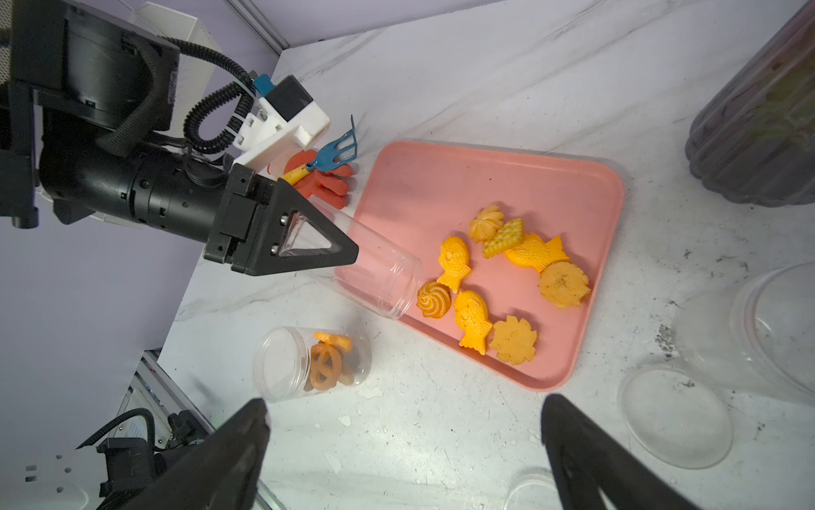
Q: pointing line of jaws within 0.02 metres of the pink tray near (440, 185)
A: No
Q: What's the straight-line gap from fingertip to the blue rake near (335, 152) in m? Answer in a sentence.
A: From the fingertips, the distance to the blue rake near (335, 152) comes to 0.45 metres.
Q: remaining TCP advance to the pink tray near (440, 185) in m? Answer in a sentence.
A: The approach-axis offset between the TCP and the pink tray near (440, 185) is 0.31 metres.
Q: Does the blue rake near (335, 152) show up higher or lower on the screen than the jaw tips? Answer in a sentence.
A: The blue rake near (335, 152) is higher in the shot.
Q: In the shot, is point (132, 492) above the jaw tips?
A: No.
